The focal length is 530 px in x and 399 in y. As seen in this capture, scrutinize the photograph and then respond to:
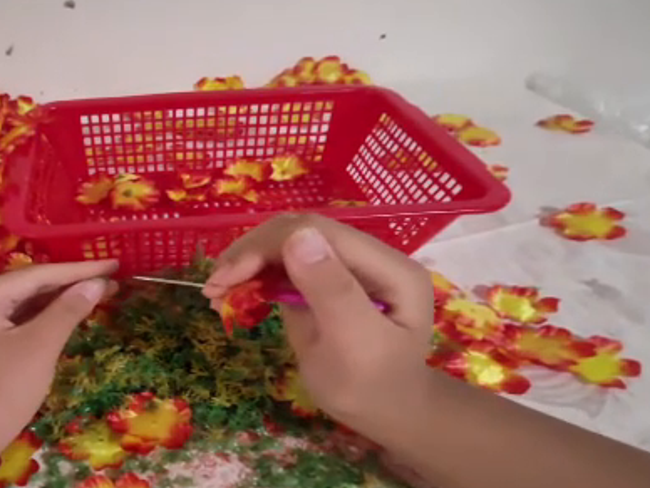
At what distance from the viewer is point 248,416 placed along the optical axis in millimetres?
313

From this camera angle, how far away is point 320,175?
584mm

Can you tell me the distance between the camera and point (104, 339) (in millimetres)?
321

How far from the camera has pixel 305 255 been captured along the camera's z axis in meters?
0.213

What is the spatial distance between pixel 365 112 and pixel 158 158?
0.683 feet

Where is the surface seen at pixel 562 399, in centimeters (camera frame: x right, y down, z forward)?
(14.7, 13.7, 40.2)

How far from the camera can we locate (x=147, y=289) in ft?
1.142

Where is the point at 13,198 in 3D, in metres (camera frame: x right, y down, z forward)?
(-0.215, -0.049, 0.339)

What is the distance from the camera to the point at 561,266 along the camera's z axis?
53.2 cm

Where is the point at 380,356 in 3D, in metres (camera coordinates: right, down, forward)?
(0.021, 0.059, 0.223)

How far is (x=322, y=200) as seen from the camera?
55.5 centimetres

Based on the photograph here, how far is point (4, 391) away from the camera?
0.214m

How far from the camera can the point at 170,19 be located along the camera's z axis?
26.59 inches

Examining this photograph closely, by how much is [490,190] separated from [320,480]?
0.906 ft
